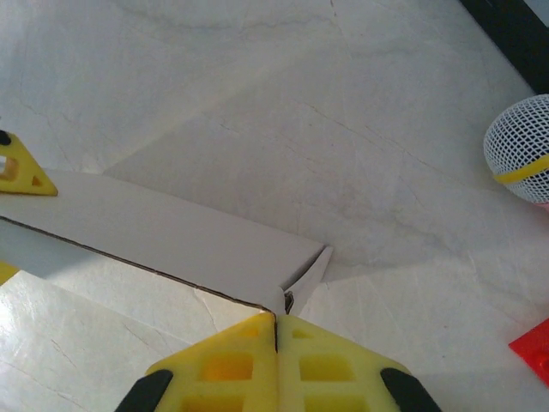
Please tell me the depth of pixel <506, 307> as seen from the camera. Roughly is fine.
0.20 meters
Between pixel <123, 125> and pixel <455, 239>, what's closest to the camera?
pixel <455, 239>
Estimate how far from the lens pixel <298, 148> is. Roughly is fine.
0.24 meters
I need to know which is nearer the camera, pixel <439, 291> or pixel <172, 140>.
pixel <439, 291>
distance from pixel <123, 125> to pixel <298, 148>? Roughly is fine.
0.15 meters
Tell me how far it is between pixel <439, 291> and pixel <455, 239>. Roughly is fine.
0.03 meters
